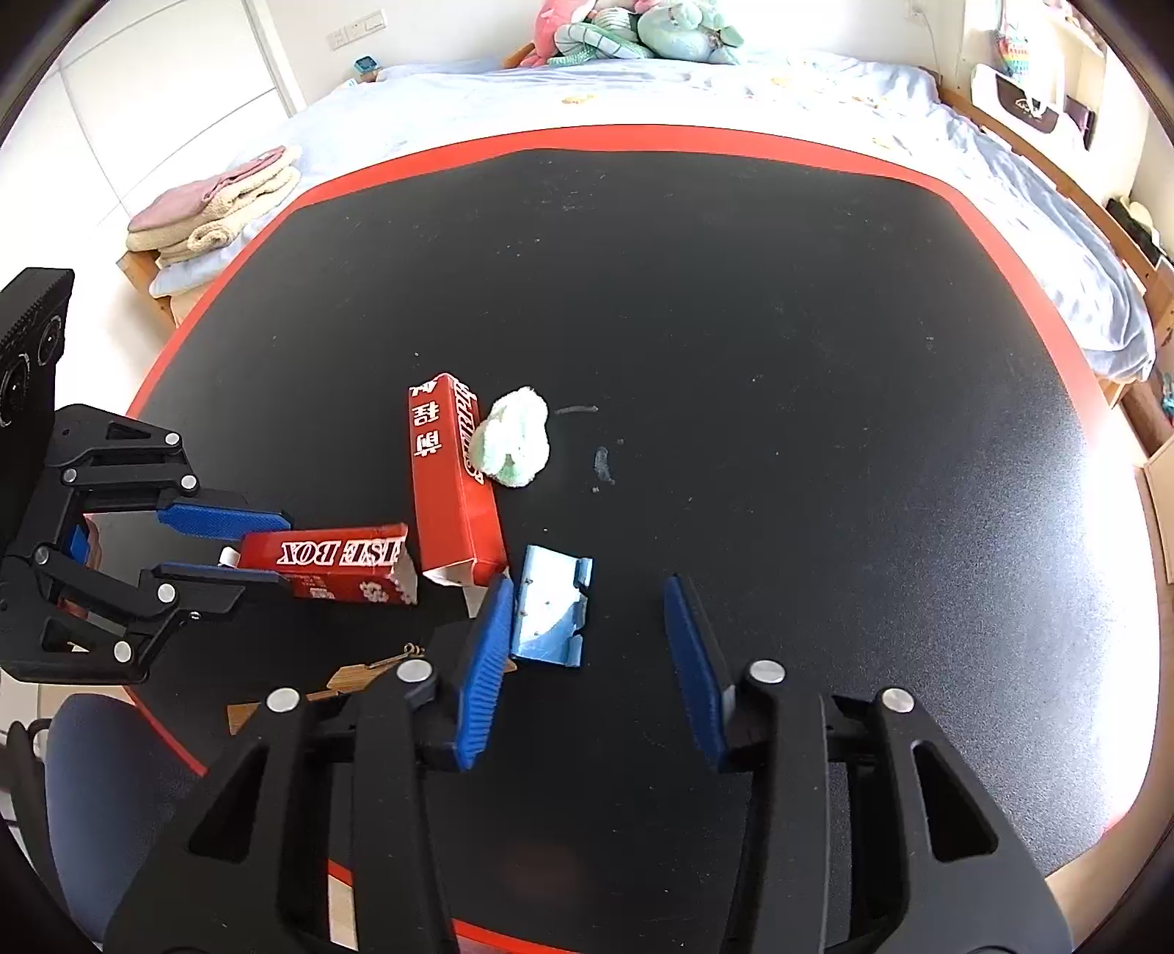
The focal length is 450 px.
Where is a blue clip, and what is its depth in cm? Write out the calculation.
Location: (552, 601)
Opposite edges: (544, 661), (558, 552)
Size in the image = √((558 - 544)² + (661 - 552)²) = 110 px
Physical size ≈ 3.1 cm
Depth = focal length · physical size / size in the image = 450 · 3.1 / 110 = 12.7 cm
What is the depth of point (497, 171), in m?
0.290
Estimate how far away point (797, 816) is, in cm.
4.3
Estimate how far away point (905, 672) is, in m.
0.102
